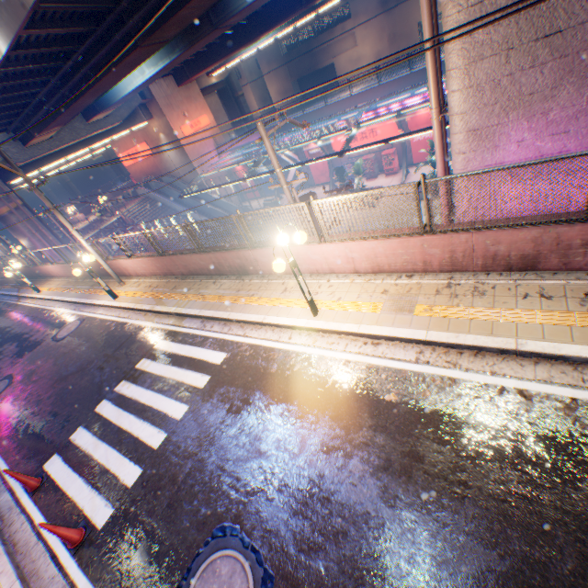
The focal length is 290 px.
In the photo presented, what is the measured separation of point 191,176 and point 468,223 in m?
35.3

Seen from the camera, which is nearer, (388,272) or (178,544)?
(178,544)

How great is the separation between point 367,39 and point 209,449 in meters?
50.3

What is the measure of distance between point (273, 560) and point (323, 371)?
3089 mm

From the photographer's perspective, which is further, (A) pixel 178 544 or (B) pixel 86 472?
(B) pixel 86 472

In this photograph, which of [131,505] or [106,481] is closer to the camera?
[131,505]

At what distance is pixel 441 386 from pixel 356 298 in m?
2.83

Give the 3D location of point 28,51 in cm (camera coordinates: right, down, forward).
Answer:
(-1093, -995, 1208)

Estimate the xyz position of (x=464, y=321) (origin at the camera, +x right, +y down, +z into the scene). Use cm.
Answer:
(322, 51, 556)

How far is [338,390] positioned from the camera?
18.7 ft

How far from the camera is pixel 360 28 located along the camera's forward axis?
38188 mm

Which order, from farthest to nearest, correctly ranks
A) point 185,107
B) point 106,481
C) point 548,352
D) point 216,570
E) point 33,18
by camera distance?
point 185,107 > point 33,18 > point 106,481 > point 548,352 > point 216,570

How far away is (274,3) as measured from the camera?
75.3 ft

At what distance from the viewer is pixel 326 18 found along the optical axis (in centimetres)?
3984

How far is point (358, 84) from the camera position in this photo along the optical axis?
40875 mm

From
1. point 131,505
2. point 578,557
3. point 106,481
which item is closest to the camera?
point 578,557

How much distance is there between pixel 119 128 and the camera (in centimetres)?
2859

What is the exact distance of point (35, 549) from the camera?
5574 millimetres

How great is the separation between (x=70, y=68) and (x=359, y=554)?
2164 centimetres

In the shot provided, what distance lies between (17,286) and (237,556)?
2963cm

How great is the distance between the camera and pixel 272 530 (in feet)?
14.3

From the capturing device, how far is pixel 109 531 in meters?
5.30

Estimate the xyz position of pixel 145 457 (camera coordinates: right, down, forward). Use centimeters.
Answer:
(-315, 348, 624)
